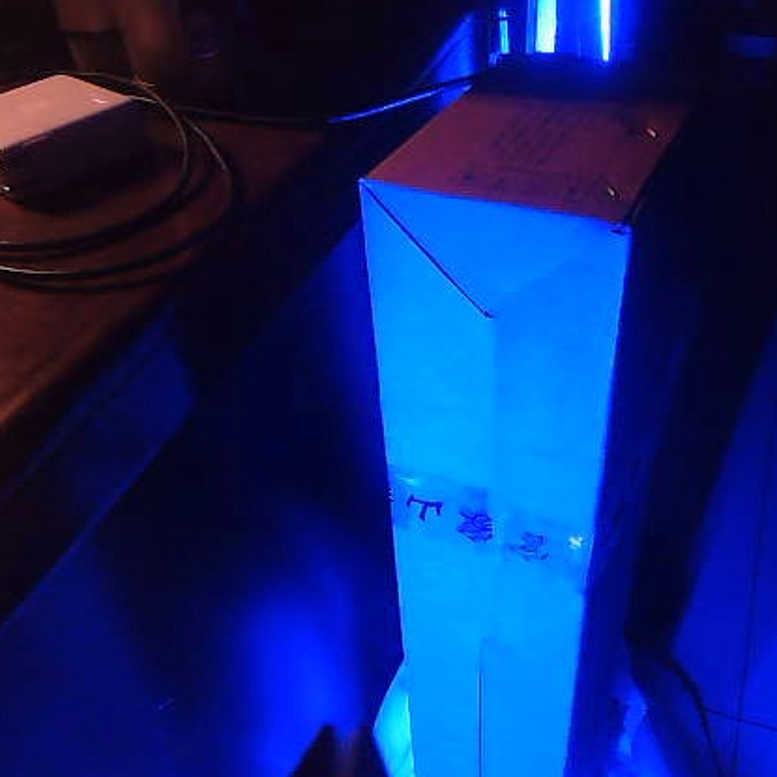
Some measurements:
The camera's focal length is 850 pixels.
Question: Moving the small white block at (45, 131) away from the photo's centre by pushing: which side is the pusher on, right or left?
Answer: Right.

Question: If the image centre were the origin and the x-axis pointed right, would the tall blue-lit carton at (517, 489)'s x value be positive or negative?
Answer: Positive.

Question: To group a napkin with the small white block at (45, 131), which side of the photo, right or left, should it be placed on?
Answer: Left.

